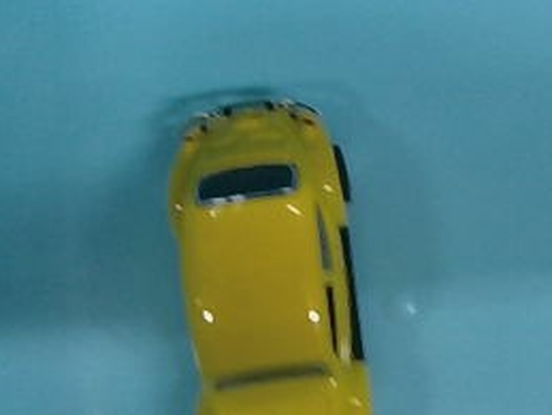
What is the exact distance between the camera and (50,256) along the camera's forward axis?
30.1 cm

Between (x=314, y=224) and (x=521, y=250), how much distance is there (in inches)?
2.72

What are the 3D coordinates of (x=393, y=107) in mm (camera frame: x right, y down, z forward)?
(35, -30, 288)

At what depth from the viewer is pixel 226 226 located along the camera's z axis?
257 mm

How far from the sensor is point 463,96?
285 millimetres

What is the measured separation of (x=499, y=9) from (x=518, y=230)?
0.066 metres

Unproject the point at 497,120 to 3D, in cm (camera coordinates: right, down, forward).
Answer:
(6.5, -2.6, 28.4)

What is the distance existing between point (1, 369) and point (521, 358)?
152 millimetres

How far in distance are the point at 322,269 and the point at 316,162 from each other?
0.028 m

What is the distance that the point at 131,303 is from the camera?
29.8cm

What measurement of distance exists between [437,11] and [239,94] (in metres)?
0.064

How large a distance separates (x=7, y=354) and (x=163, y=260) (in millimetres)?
53

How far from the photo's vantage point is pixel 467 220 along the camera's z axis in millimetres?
287

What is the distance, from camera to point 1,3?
297 mm

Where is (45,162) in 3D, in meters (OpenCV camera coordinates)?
(-0.068, -0.014, 0.300)

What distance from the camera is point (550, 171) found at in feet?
0.928

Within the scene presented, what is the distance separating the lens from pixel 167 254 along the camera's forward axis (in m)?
0.296

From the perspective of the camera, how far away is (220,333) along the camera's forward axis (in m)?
0.260
